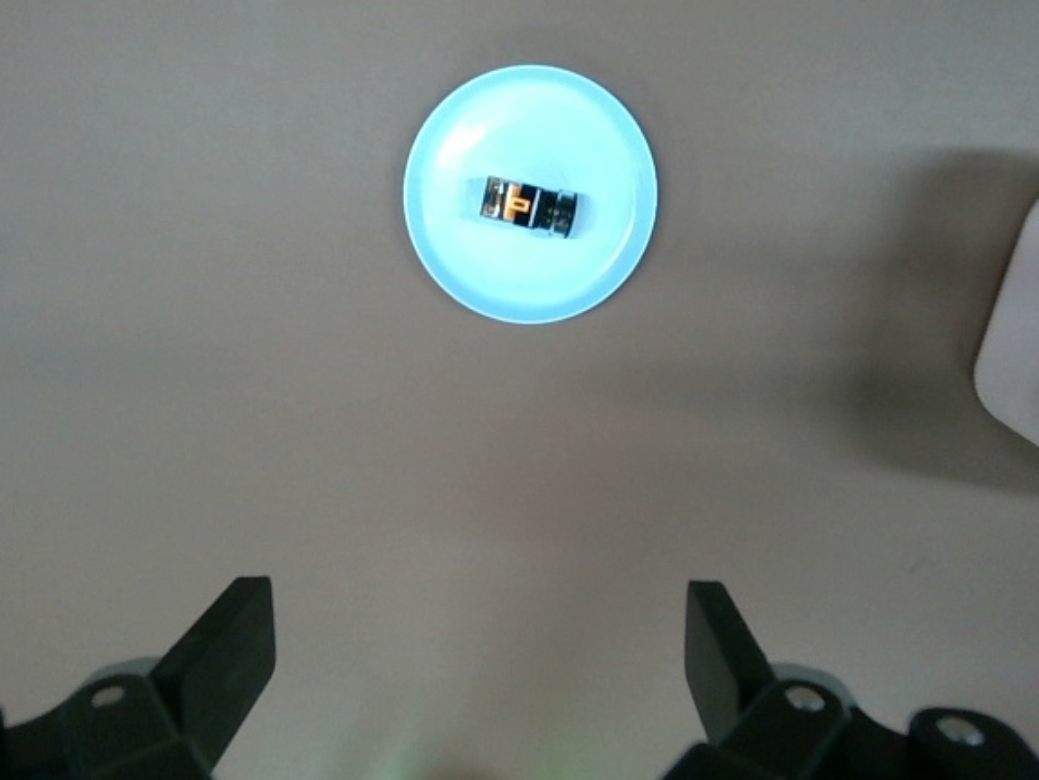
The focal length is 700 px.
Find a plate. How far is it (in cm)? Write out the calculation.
Position in the image: (464, 265)
Edge pixels: (530, 66), (530, 323)
Size in pixels = 323 - 66 = 257 px
True size ≈ 18.5 cm
Distance from the camera = focal length · true size / size in pixels = 700 · 18.5 / 257 = 50.4 cm
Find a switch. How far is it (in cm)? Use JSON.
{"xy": [529, 207], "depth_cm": 49.7}
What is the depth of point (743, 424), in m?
0.568
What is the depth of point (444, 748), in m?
0.660
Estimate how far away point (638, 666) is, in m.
0.629
